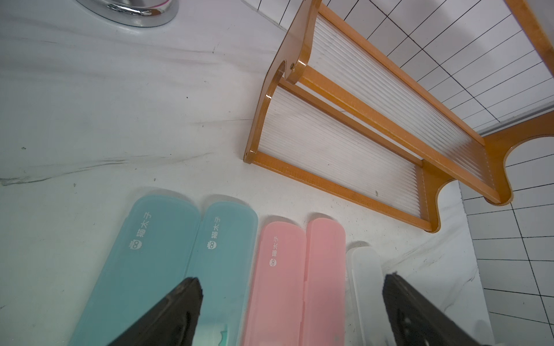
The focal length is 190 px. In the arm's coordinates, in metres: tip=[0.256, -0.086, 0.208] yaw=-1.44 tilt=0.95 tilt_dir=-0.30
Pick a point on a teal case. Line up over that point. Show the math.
Teal case: pixel (220, 264)
Where the gripper would land: (212, 265)
Gap right in the image ≈ 0.009 m
Gap up in the image ≈ 0.000 m
Image right, in the arm's axes = (cos(yaw), sin(yaw)) = (cos(-1.44), sin(-1.44)) = (0.130, -0.991)
Image up, in the arm's axes = (-sin(yaw), cos(yaw)) = (0.991, 0.130)
Move = gap right × image right + gap up × image up = 0.009 × (0.130, -0.991) + 0.000 × (0.991, 0.130) = (0.001, -0.009) m
Target = tip + move = (0.256, -0.086) + (0.001, -0.009) = (0.257, -0.095) m
Distance to move = √(0.001² + (-0.009)²) = 0.009 m
Lined up already (within 0.02 m)? 0.009 < 0.02, so yes
